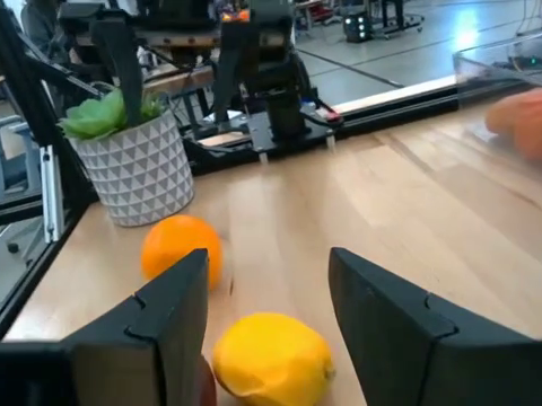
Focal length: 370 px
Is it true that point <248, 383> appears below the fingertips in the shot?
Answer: Yes.
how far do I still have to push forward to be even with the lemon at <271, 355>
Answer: 6.6 centimeters.
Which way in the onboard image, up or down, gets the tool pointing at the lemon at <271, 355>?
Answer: Down.
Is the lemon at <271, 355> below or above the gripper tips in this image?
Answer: Below.
